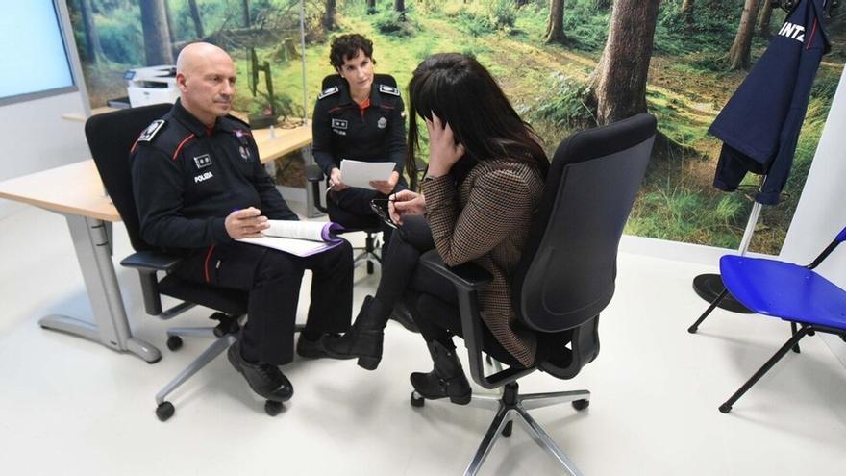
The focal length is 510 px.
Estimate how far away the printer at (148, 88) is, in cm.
275.6
